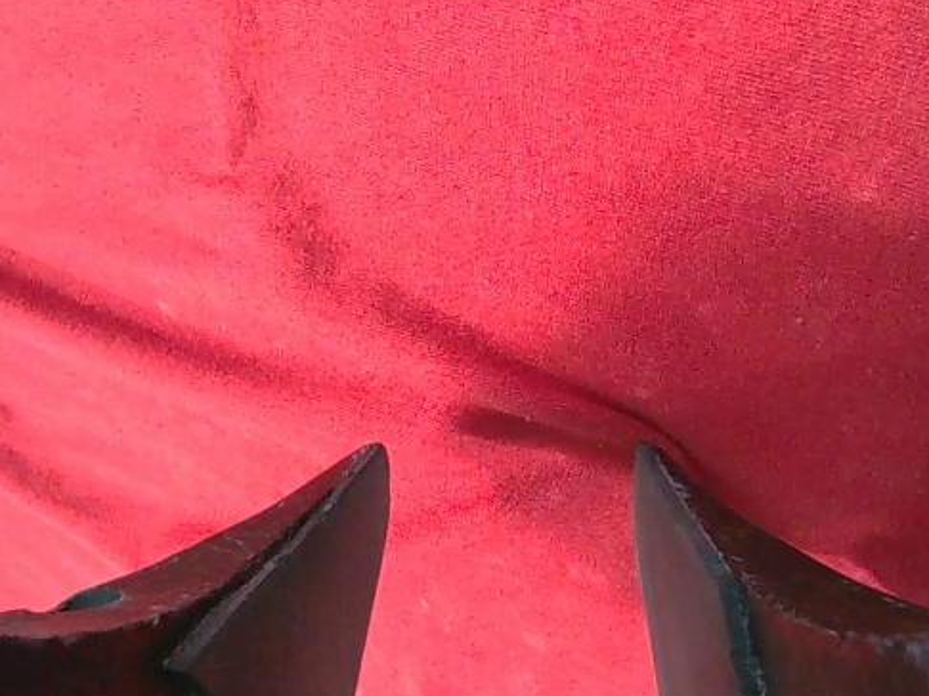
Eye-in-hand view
The photo places the red cloth near (509, 197) at a depth of 13.5 centimeters.
